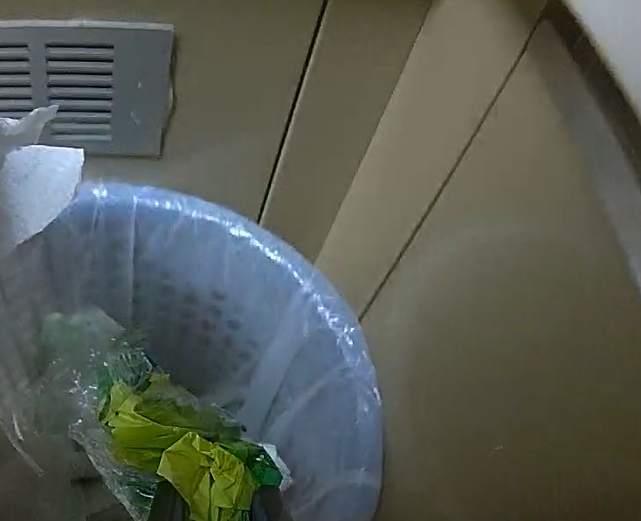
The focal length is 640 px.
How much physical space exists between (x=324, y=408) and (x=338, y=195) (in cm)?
11.8

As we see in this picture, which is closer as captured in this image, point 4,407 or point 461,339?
point 461,339

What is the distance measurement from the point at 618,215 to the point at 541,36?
0.067m

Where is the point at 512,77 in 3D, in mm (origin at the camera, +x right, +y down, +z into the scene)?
(65, -62, 209)

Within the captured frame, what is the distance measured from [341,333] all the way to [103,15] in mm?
176

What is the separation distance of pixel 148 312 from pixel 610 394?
0.281 meters

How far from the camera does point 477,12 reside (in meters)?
0.228

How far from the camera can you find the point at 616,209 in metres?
0.158

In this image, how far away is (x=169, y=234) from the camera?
13.38 inches

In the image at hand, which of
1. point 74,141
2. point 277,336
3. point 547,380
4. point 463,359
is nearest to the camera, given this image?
point 547,380

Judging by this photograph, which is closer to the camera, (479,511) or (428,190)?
(479,511)

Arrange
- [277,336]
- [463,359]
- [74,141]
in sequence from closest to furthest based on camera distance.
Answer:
[463,359] → [74,141] → [277,336]

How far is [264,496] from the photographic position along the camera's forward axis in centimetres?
12.2

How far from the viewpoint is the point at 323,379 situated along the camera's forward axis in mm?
318

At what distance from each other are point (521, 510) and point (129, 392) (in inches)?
5.01

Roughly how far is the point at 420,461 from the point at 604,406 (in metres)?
0.118

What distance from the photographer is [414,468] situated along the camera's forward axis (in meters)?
0.266

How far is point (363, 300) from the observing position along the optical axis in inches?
13.28

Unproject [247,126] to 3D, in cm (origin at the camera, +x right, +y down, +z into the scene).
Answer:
(-3.3, -6.4, 30.9)

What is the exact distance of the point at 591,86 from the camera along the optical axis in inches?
6.54

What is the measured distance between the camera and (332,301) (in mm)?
315

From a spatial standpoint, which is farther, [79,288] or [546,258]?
[79,288]

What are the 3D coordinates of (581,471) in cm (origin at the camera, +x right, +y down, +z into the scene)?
(7.4, 5.5, 16.4)
